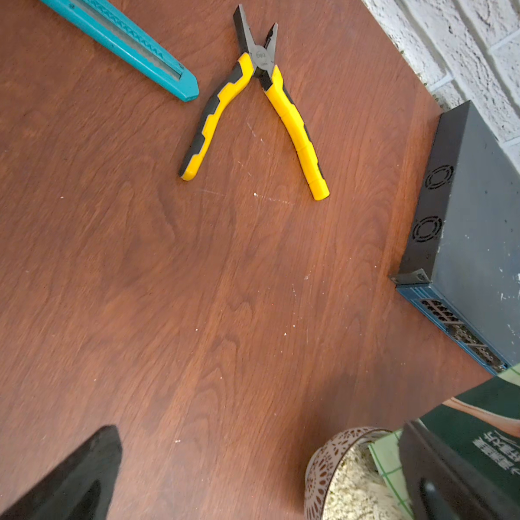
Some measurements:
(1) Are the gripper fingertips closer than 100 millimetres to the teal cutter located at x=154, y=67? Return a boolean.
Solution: false
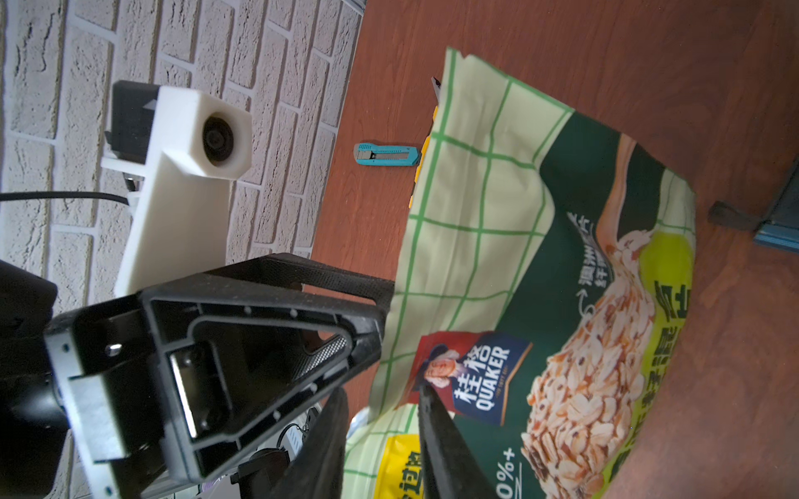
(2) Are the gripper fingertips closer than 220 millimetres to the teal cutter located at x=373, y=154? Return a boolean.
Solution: false
